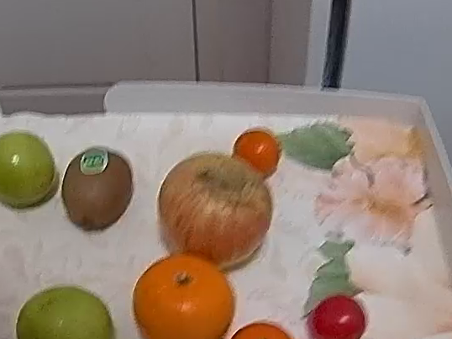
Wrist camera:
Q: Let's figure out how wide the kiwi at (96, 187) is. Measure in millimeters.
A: Something like 50 mm.
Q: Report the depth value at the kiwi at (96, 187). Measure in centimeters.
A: About 34.7 cm from the camera.
